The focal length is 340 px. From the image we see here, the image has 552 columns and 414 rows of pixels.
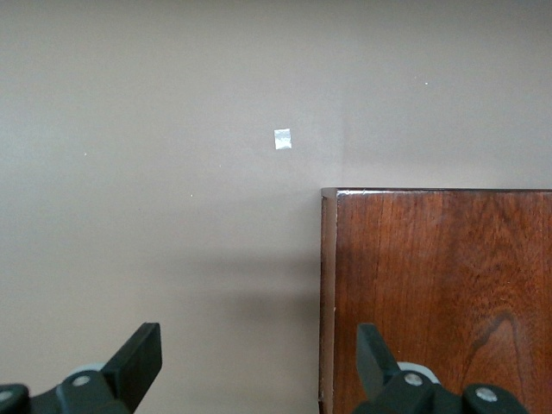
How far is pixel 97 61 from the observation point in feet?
1.682

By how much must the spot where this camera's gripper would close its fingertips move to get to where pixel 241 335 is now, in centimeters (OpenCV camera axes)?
(-4.8, 13.7, 36.5)

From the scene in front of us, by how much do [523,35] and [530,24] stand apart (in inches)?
0.65

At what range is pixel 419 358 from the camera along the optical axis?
308 mm

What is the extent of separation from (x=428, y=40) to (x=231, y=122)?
1.033 ft

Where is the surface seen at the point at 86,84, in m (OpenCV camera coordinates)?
(-0.299, -0.196, 0.516)

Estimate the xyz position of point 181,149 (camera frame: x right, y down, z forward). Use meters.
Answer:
(-0.150, -0.094, 0.515)

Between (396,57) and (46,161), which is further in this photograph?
(46,161)

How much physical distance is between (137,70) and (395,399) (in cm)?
55.5

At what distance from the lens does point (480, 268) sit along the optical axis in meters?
0.301

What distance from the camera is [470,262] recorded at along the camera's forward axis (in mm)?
301

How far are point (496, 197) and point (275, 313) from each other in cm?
34.9

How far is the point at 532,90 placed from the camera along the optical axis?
485 millimetres

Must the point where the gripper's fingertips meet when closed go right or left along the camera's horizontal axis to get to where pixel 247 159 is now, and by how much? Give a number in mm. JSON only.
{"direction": "left", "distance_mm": 38}

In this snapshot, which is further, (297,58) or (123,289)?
(123,289)

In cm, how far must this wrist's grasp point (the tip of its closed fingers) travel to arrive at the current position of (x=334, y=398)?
20.1

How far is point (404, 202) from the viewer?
0.300 metres

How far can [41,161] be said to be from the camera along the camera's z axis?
52.8cm

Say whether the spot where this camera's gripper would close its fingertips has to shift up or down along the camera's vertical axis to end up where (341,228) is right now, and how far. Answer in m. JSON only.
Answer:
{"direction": "up", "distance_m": 0.046}

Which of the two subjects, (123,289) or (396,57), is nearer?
(396,57)

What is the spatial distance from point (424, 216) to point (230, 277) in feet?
1.053

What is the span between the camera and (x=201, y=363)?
53.6 centimetres

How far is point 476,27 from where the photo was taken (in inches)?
19.01

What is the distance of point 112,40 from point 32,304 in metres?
0.445

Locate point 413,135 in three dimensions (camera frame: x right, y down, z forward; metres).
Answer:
(0.202, -0.112, 0.498)
